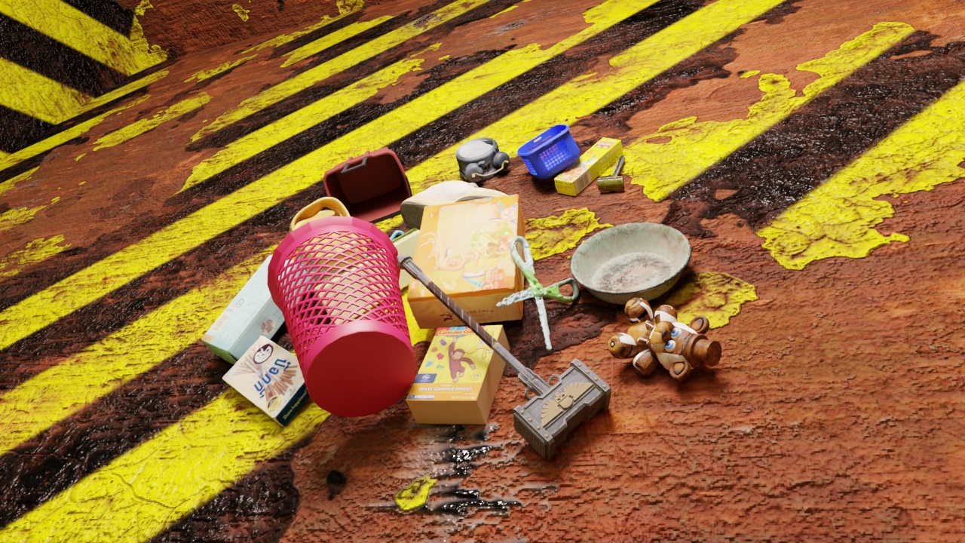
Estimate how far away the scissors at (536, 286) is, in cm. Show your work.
Opposite edges: (510, 242), (576, 298)
Real span parallel to the image plane ≈ 11.0 cm
Span in the image = sqrt((576 - 510)^2 + (298 - 242)^2) = 87 px
Focal length ≈ 690 px
Distance = focal length * real span / span in the image = 690 * 11.0 / 87 = 87.2 cm
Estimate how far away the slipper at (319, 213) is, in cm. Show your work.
Opposite edges: (291, 219), (345, 247)
Real span parallel to the image plane ≈ 9.9 cm
Span in the image = sqrt((345 - 291)^2 + (247 - 219)^2) = 61 px
Distance = focal length * real span / span in the image = 690 * 9.9 / 61 = 112.0 cm
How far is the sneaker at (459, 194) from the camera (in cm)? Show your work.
Opposite edges: (408, 228), (503, 192)
Real span parallel to the image plane ≈ 16.8 cm
Span in the image = sqrt((503 - 408)^2 + (228 - 192)^2) = 102 px
Distance = focal length * real span / span in the image = 690 * 16.8 / 102 = 113.6 cm
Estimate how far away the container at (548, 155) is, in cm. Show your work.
Opposite edges: (527, 168), (574, 139)
Real span parallel to the image plane ≈ 9.5 cm
Span in the image = sqrt((574 - 527)^2 + (168 - 139)^2) = 55 px
Distance = focal length * real span / span in the image = 690 * 9.5 / 55 = 119.2 cm
